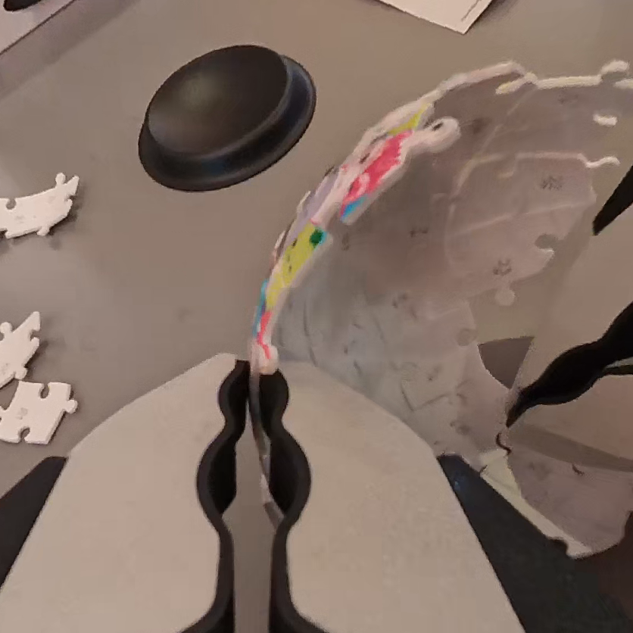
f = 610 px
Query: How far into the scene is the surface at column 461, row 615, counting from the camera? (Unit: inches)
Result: 2.7 in.
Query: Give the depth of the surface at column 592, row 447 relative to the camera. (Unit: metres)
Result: 0.147 m.
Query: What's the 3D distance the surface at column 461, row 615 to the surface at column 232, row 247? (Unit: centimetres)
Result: 21.7 cm.
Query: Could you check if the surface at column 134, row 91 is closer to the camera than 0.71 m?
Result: Yes.
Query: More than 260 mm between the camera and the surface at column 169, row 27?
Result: Yes.
